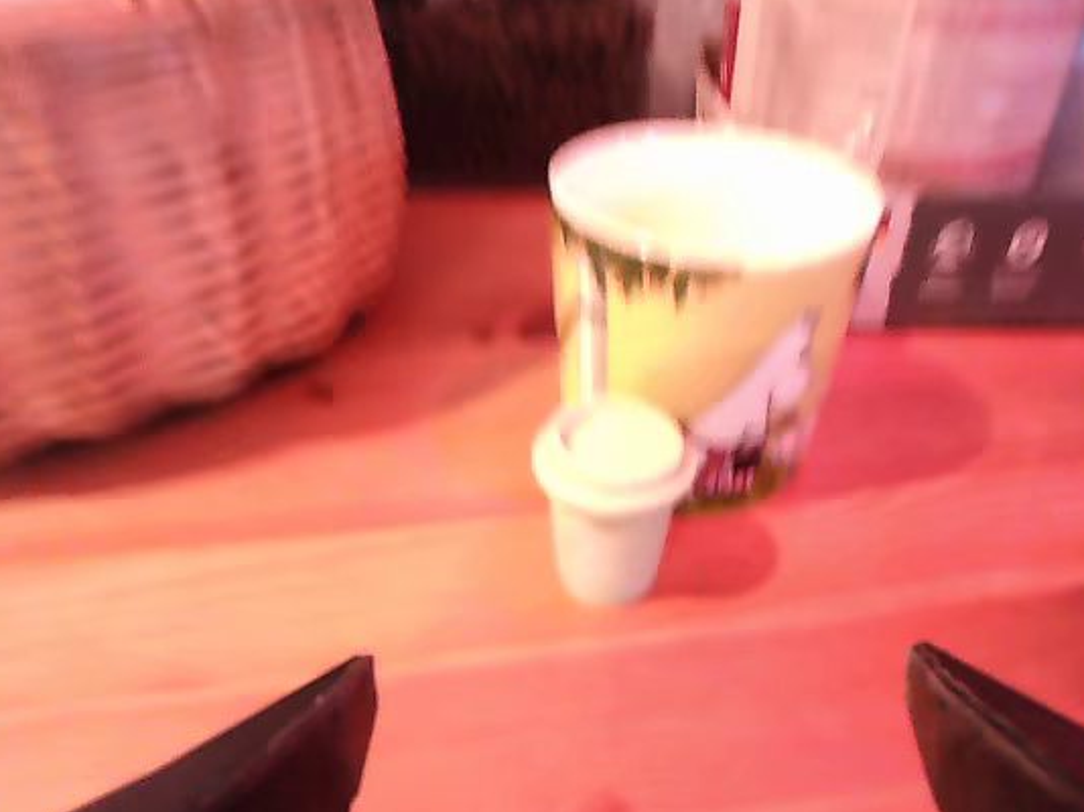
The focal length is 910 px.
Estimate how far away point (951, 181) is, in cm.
30.3
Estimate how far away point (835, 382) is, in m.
0.308
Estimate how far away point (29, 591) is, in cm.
21.8
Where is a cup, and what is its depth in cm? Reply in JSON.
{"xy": [685, 299], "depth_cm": 20.4}
